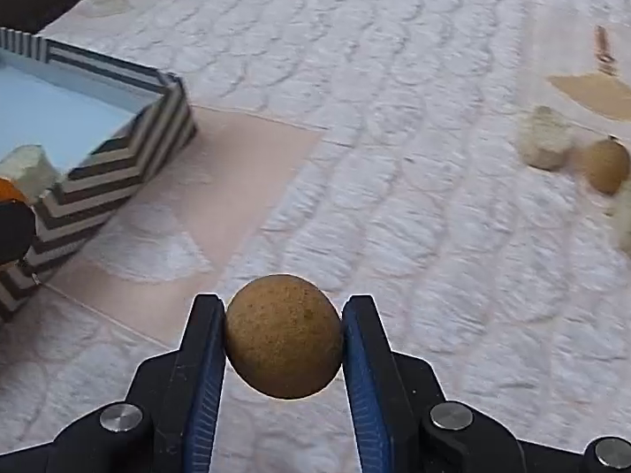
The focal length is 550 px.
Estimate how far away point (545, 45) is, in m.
0.305
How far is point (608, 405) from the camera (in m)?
0.148
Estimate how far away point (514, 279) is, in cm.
19.3
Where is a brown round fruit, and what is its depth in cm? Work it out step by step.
Pixel: (280, 323)
Opposite edges: (284, 275), (284, 398)
Apparent span = 398 - 275 = 123 px
True span: about 2.6 cm
Depth = focal length * true span / apparent span = 550 * 2.6 / 123 = 11.6 cm
